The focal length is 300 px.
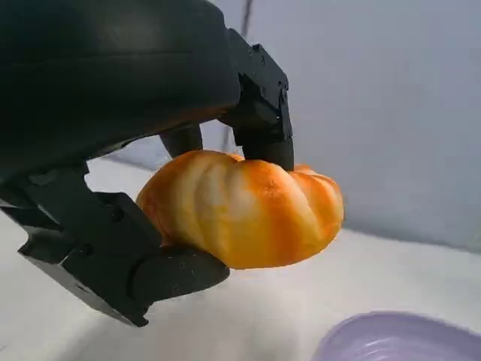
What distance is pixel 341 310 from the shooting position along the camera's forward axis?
0.27 m

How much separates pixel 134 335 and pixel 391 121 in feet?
1.21

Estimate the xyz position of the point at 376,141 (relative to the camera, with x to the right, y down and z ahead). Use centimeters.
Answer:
(17.4, -5.4, 39.0)

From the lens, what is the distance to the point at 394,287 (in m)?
0.33

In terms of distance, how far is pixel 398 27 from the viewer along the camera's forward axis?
34.5 cm

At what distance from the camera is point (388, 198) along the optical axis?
409mm

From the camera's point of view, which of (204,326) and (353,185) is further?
(353,185)

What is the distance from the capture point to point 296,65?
0.38 metres

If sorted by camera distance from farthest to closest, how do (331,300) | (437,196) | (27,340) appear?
(437,196) → (331,300) → (27,340)

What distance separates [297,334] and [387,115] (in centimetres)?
28.8

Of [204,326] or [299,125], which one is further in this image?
[299,125]

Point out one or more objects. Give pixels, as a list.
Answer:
- roll (244, 209)

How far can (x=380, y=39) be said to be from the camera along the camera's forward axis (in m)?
0.35

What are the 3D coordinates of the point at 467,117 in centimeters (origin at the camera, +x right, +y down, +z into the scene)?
(27.2, -7.9, 35.7)

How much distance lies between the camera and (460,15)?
1.077 feet

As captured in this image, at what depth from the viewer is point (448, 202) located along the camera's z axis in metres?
0.40

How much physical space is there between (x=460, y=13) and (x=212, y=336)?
0.42 m

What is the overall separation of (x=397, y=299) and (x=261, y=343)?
0.568 ft
